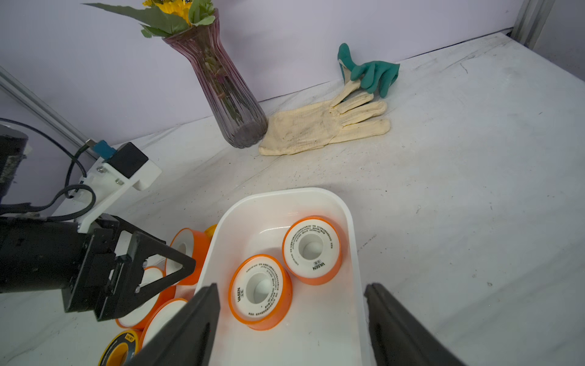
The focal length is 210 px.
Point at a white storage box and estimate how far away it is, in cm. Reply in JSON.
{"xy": [320, 334], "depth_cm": 21.2}
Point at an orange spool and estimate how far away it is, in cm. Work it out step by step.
Position in the image: (260, 285)
Edge pixels: (233, 276), (288, 308)
Span in the image = sqrt((288 - 233)**2 + (308 - 276)**2) = 64 px
True span ~ 7.5 cm
Distance from the camera = focal length * true span / span in the image = 210 * 7.5 / 64 = 24.6 cm
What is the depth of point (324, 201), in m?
0.246
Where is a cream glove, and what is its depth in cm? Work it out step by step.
Position in the image: (332, 121)
Edge pixels: (268, 127), (383, 101)
Span in the image = sqrt((383 - 268)**2 + (127 - 101)**2) = 118 px
True span ~ 23.3 cm
Distance from the camera = focal length * true span / span in the image = 210 * 23.3 / 118 = 41.5 cm
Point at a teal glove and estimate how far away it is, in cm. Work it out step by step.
Position in the image: (378, 71)
Edge pixels: (338, 60), (393, 82)
Span in the image = sqrt((393 - 338)**2 + (82 - 60)**2) = 59 px
True span ~ 11.8 cm
Distance from the camera = focal length * true span / span in the image = 210 * 11.8 / 59 = 42.0 cm
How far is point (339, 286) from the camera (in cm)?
23.3
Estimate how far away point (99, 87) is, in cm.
54.6
